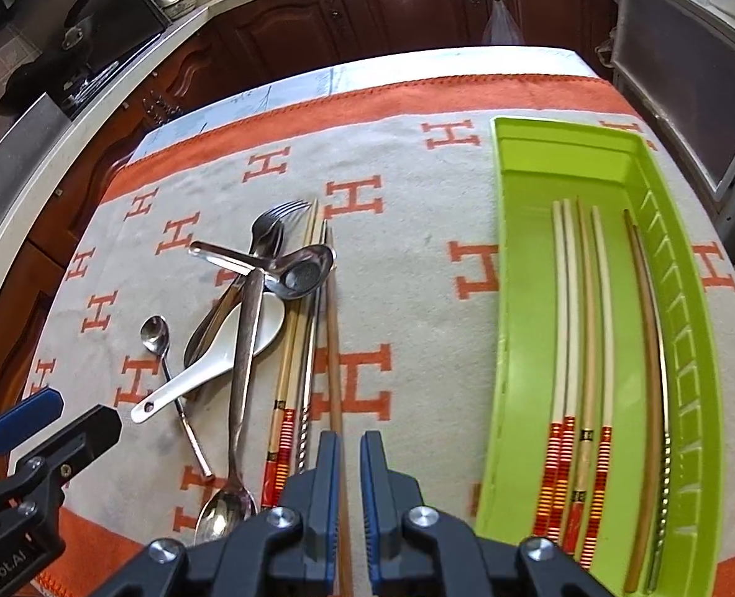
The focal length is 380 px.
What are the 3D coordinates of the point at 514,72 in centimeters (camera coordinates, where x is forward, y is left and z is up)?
(35.9, -16.9, 26.4)

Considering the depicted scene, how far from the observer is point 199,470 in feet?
0.664

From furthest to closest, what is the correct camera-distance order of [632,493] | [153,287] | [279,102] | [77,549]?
1. [279,102]
2. [153,287]
3. [77,549]
4. [632,493]

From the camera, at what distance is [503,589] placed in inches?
2.29

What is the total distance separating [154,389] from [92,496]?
10.7 cm

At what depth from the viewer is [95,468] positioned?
219 millimetres

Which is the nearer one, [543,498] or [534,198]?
[543,498]

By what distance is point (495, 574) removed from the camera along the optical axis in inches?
2.35

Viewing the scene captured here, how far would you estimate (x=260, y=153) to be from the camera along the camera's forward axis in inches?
14.39

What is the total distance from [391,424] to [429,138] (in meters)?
0.244

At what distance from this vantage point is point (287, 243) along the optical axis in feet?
0.928

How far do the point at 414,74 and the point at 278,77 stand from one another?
2.560 feet

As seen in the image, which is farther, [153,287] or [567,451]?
[153,287]

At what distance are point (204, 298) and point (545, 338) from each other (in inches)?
9.50

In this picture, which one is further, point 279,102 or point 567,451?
point 279,102

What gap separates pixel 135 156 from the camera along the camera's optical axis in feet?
1.614

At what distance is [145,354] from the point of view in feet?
0.863

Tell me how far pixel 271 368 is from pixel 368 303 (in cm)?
7.3

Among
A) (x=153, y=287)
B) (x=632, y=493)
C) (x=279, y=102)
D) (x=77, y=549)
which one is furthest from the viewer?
(x=279, y=102)

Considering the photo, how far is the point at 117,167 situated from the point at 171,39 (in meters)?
0.365

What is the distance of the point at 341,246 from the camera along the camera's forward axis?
0.878 feet

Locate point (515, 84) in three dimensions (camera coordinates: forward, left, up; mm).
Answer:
(341, -160, 235)

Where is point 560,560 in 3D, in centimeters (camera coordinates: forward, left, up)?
(5.7, -4.1, -5.2)
